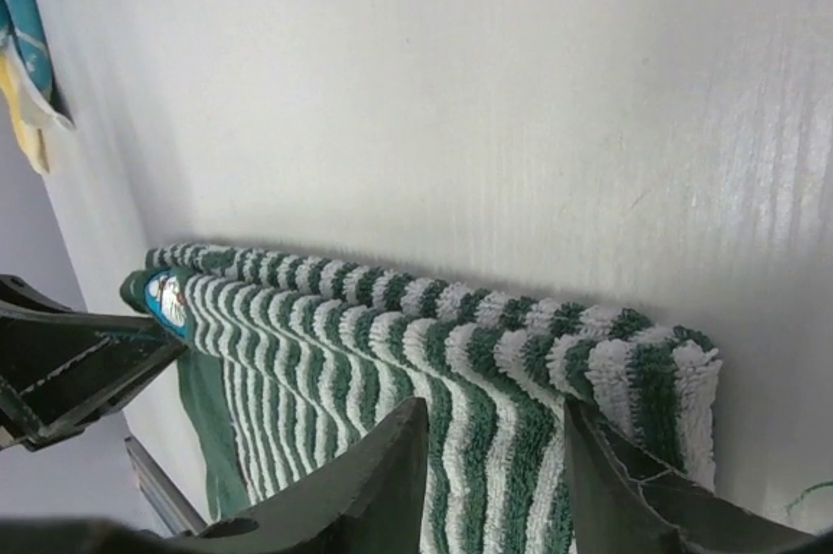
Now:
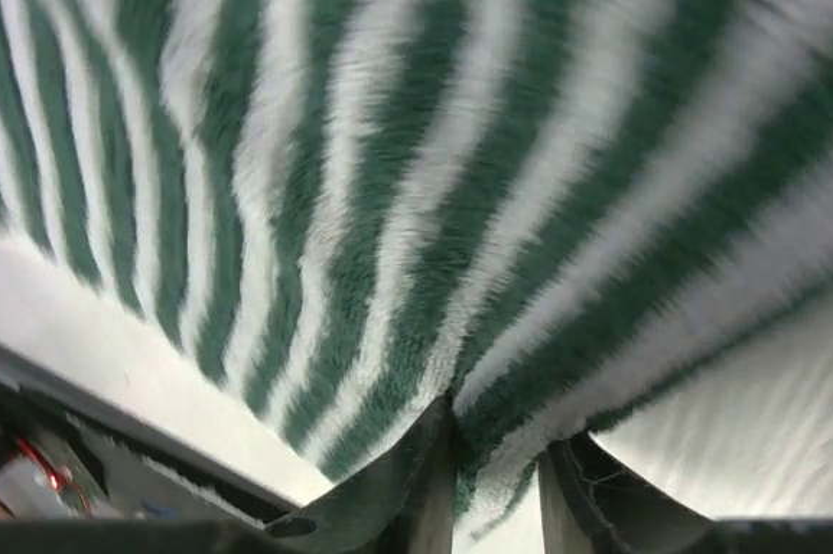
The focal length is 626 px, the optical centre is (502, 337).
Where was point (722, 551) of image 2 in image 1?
on the gripper
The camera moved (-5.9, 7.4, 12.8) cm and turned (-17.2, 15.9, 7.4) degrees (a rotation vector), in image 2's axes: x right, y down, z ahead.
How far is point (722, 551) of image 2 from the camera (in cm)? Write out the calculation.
Same point in image 1: it moves with the camera, so can't triangulate
Estimated depth: about 3.6 cm
